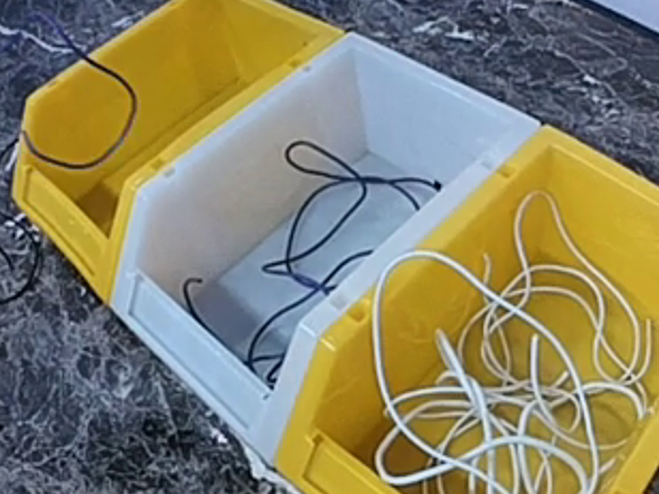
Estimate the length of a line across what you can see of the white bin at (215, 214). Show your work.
True span ≈ 18.3 cm
Edge pixels: (173, 368), (414, 62)
Apparent span = √((414 - 173)² + (368 - 62)²) = 390 px
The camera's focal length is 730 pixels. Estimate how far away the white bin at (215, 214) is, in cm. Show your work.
Distance = focal length · true span / apparent span = 730 · 18.3 / 390 = 34.3 cm
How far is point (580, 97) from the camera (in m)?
0.438
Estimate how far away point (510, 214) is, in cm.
30.2
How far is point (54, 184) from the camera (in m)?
0.379
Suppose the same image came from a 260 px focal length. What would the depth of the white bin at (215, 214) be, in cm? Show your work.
Distance = focal length · true span / apparent span = 260 · 18.3 / 390 = 12.2 cm
